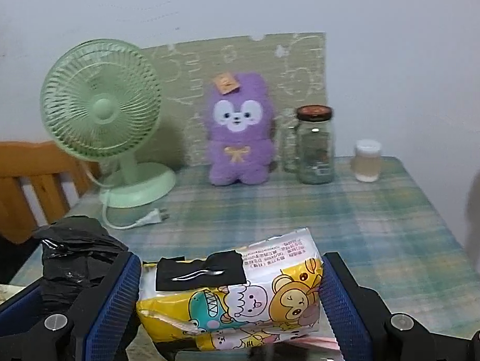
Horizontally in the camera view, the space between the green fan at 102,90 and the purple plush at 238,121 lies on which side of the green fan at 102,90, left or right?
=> right
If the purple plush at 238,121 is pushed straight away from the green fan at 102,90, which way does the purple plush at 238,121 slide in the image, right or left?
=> right
